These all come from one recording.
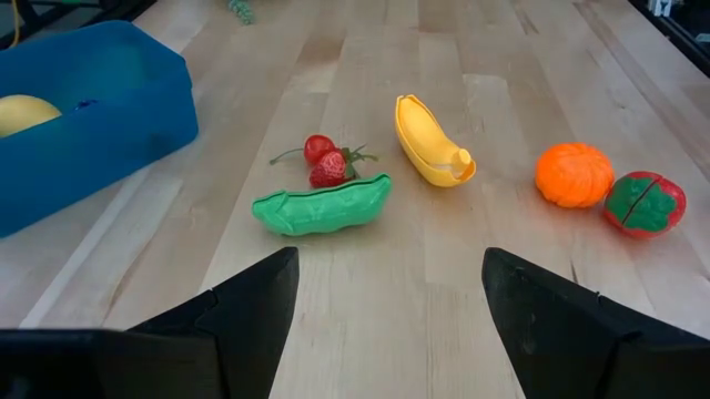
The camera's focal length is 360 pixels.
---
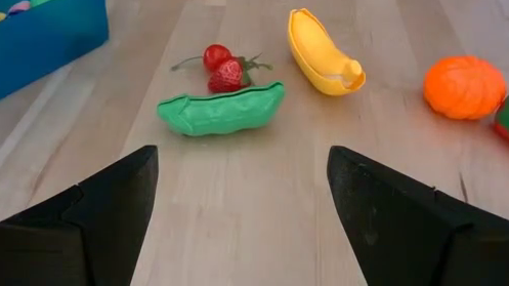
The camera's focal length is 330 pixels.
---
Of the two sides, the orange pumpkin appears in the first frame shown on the right.
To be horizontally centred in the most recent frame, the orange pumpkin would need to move left.
